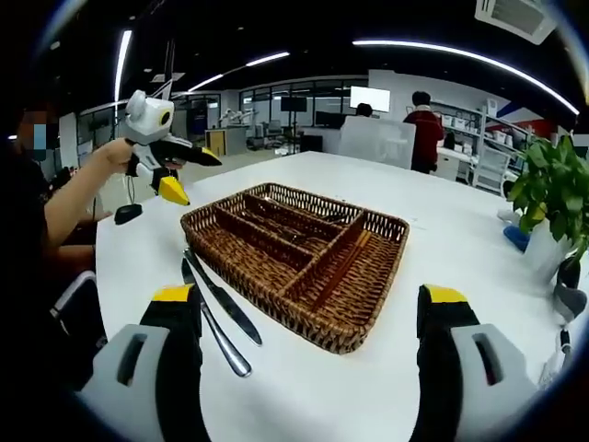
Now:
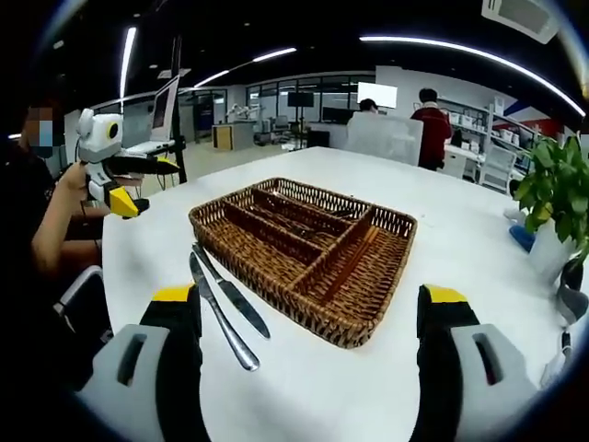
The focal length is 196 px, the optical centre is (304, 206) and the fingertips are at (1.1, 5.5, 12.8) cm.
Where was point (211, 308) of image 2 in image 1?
[203, 314]
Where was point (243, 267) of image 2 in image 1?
[234, 273]
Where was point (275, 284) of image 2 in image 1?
[266, 291]
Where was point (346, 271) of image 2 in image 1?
[337, 276]
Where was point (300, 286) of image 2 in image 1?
[291, 292]
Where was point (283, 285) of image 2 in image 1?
[274, 291]
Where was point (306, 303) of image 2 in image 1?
[296, 309]
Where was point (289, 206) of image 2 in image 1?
[280, 212]
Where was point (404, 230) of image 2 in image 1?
[396, 234]
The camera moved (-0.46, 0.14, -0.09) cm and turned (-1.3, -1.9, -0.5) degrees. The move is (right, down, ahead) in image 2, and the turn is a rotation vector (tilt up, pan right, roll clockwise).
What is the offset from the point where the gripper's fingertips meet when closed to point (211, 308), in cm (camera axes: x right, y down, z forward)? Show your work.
In image 1: (203, 314)
Lens distortion: too large to triangulate
Depth ≈ 20.3 cm
Right of the camera ≈ -11.7 cm
Down from the camera ≈ 12.9 cm
Offset = (right, down, depth) − fingertips = (-11.7, 12.9, 20.3) − (1.1, 5.5, 12.8) = (-12.8, 7.4, 7.5) cm
Between the fingers? no
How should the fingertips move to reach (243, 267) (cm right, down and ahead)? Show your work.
In image 1: (234, 273)
Lens distortion: small
Without the rotation = (234, 273) rotated by (1.3, 1.9, 0.5) degrees = (241, 267)
Parallax in x = 241 − 243 = -2 px, too small to triangulate
Depth ≈ 22.7 cm
Right of the camera ≈ -7.6 cm
Down from the camera ≈ 7.6 cm
Offset = (right, down, depth) − fingertips = (-7.6, 7.6, 22.7) − (1.1, 5.5, 12.8) = (-8.7, 2.1, 9.9) cm
Between the fingers? no
